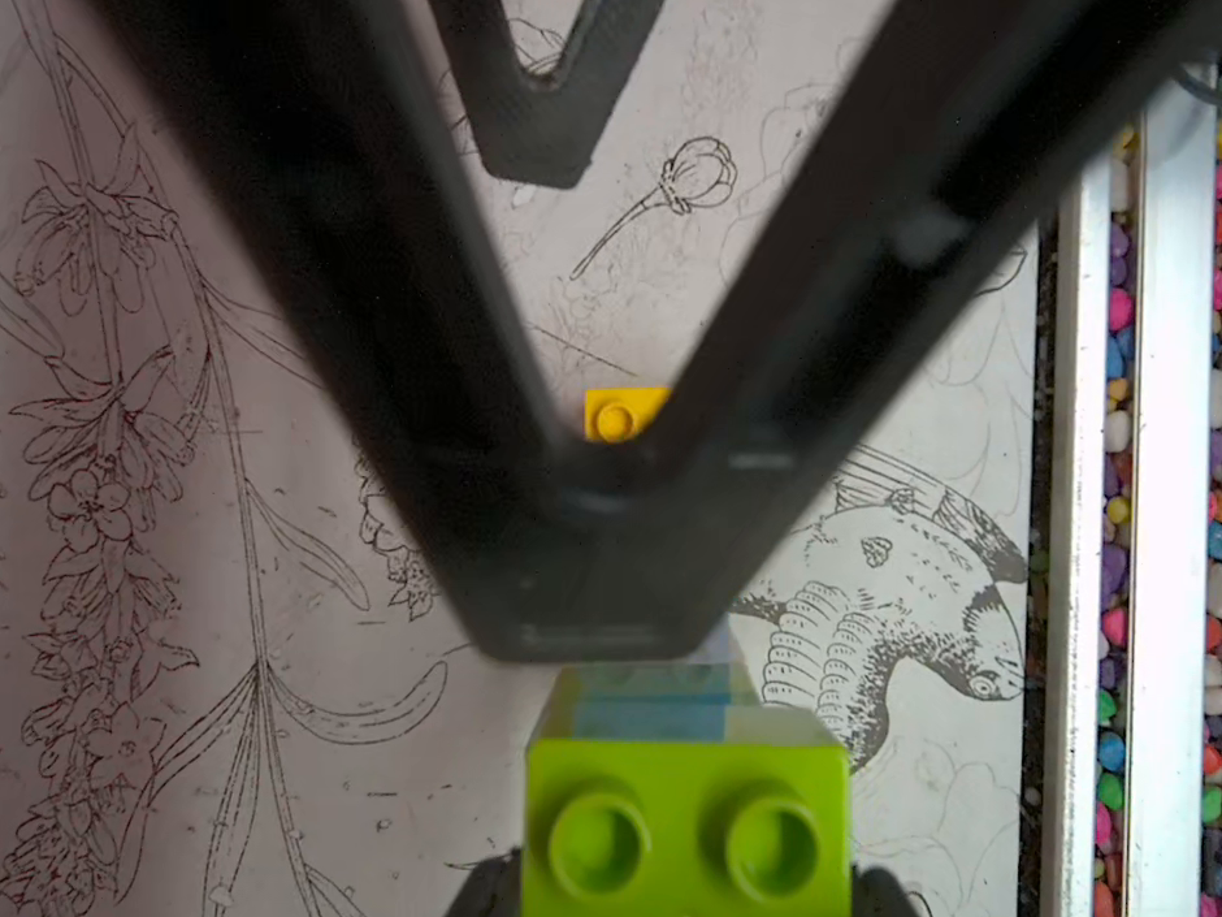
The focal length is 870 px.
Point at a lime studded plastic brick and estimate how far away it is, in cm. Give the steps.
Location: (689, 788)
Edge pixels: (524, 874), (849, 876)
Apparent size = sqrt((849 - 524)**2 + (876 - 874)**2) = 325 px
Actual size ~ 3.0 cm
Depth = focal length * actual size / apparent size = 870 * 3.0 / 325 = 8.0 cm
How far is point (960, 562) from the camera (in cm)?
24.5
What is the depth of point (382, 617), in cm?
24.0
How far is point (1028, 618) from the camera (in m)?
0.245
